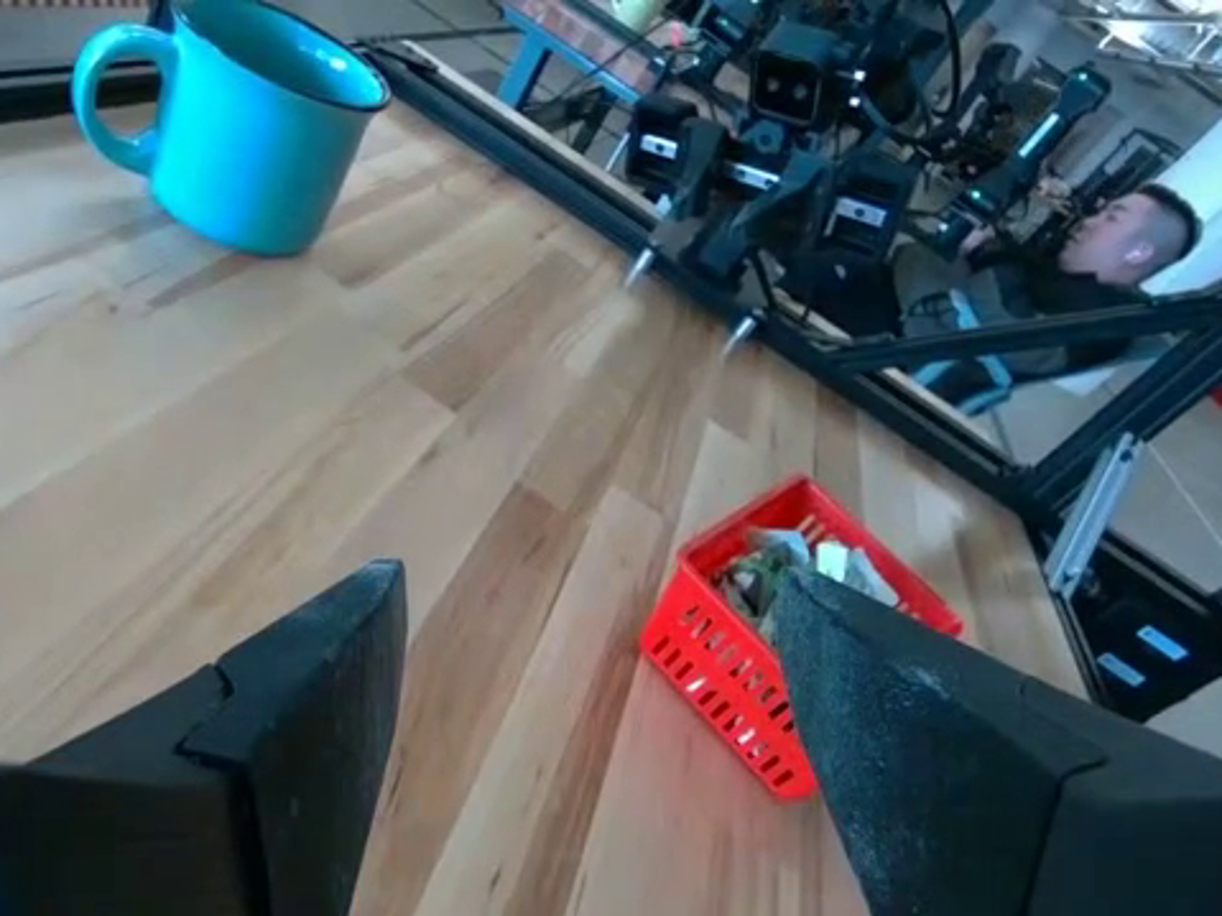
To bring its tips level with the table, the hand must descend 17.0 centimetres.
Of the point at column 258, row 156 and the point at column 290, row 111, the point at column 258, row 156 is lower.
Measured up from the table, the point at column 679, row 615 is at 3.1 centimetres.
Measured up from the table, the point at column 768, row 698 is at 3.6 centimetres.
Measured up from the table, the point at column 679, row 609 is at 3.4 centimetres.
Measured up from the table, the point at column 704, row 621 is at 3.9 centimetres.
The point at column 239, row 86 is 8.6 centimetres above the table.
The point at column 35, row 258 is 0.0 centimetres above the table.
